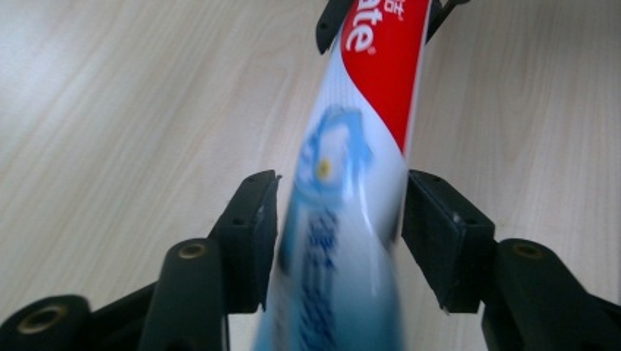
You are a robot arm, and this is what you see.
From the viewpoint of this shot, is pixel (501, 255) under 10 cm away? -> yes
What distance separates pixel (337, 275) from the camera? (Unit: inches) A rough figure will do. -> approx. 3 in
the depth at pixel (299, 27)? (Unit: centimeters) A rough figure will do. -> approx. 24 cm
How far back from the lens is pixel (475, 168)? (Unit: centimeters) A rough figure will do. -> approx. 20 cm
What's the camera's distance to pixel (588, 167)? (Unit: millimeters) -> approx. 206 mm
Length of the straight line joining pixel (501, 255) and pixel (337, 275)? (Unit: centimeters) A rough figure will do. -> approx. 4 cm
